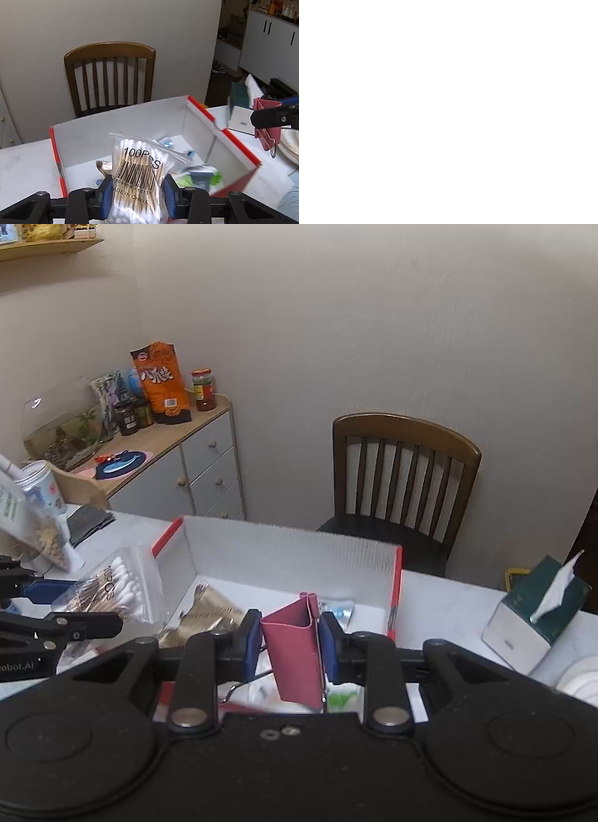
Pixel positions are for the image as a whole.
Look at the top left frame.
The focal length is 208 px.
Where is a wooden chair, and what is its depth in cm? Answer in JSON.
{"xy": [115, 51], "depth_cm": 97.6}
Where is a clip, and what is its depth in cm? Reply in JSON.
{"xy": [274, 135], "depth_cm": 18.2}
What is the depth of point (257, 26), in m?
1.939
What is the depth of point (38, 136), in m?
1.162
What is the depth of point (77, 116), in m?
1.122
